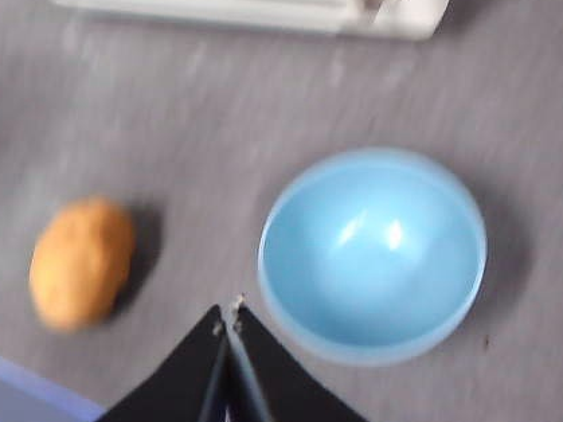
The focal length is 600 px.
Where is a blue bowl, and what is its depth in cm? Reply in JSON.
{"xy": [374, 239], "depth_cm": 37.8}
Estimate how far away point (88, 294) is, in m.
0.399
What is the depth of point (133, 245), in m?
0.436
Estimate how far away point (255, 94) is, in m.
0.471
